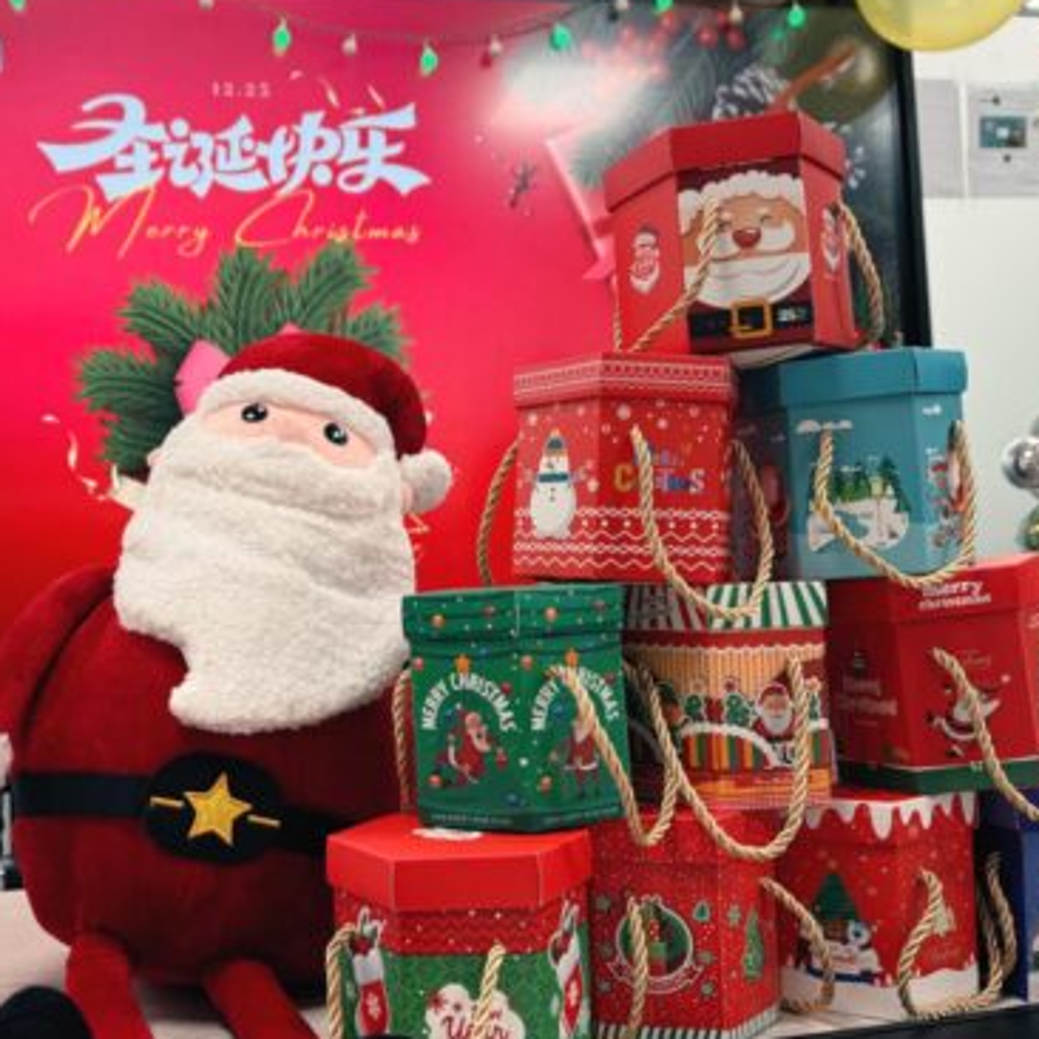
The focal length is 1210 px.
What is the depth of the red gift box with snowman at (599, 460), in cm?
77.9
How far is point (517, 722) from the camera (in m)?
0.678
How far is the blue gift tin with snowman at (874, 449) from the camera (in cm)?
79.6
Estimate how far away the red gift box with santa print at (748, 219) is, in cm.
81.2
